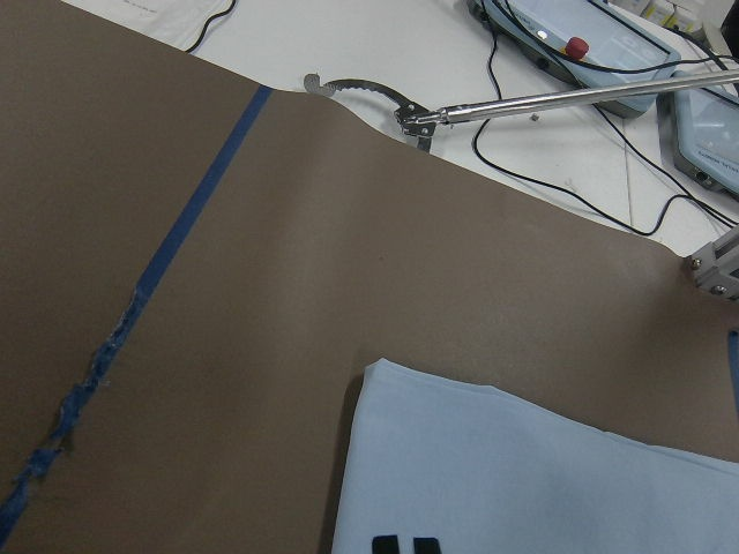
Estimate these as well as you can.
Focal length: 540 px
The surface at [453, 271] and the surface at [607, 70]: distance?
52.7 centimeters
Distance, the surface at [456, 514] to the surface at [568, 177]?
47.4 centimeters
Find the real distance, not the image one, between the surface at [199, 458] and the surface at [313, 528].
6.4 centimeters
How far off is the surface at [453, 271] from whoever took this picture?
36.6 centimeters
